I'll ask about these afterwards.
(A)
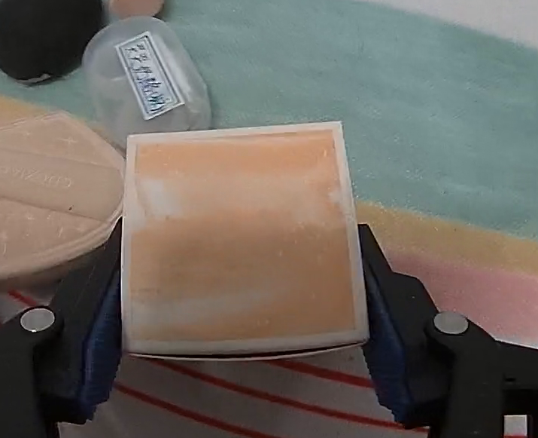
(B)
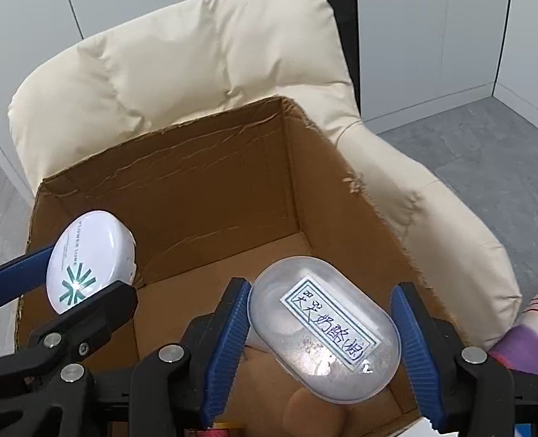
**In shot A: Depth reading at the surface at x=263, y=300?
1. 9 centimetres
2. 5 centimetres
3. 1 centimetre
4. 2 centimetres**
1.

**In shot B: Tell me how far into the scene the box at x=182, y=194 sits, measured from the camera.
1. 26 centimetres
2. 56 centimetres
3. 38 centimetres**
3.

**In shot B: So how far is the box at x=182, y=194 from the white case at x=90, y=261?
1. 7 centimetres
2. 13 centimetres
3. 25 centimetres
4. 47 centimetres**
3.

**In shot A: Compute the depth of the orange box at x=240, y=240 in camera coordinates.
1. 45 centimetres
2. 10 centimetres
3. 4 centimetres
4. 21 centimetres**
2.

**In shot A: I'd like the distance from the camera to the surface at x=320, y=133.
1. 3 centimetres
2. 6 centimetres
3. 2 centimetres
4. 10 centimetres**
4.

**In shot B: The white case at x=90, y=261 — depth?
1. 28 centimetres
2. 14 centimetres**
2.

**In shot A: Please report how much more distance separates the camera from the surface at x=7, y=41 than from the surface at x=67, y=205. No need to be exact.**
3 centimetres

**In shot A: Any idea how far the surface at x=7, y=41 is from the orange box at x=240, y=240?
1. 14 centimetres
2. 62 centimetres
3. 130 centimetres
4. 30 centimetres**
1.

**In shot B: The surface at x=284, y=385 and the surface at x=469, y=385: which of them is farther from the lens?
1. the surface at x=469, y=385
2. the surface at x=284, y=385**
2.

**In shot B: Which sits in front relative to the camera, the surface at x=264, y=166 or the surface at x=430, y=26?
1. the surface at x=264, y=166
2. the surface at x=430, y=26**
1.

